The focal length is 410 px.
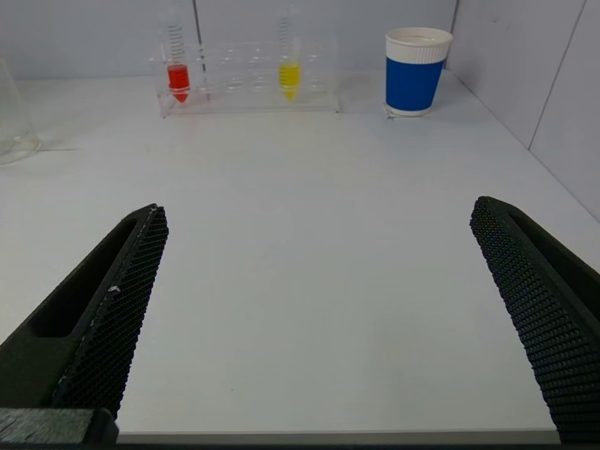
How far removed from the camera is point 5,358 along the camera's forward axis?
0.232 feet

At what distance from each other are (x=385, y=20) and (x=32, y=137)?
20.63 inches

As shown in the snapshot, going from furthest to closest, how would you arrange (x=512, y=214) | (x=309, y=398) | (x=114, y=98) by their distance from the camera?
1. (x=114, y=98)
2. (x=309, y=398)
3. (x=512, y=214)

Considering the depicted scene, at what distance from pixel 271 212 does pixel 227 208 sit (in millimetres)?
41

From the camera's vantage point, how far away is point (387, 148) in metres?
0.462

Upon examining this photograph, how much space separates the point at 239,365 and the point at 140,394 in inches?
2.28

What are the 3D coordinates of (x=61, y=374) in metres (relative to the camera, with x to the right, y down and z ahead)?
(-0.041, 0.026, 0.068)

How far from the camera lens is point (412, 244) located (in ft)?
1.091

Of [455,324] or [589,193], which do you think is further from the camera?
[589,193]

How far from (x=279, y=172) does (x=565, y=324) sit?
14.00 inches

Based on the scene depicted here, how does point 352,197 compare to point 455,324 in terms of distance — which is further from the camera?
point 352,197

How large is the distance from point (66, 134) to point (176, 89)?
0.150 m

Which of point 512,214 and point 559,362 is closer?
point 559,362

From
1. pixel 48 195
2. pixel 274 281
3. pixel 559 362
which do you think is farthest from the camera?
pixel 48 195

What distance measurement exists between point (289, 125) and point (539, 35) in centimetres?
28.4

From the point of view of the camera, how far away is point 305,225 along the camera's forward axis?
0.353 metres

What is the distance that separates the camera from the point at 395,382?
0.235 m

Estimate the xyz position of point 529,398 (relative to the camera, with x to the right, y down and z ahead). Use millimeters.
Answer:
(127, 96, 227)

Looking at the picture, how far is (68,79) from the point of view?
2.229 feet

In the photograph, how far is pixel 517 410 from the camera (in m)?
0.222

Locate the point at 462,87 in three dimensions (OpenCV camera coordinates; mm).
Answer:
(242, -205, 613)

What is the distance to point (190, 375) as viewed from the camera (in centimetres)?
23.9

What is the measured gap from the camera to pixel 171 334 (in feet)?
0.862
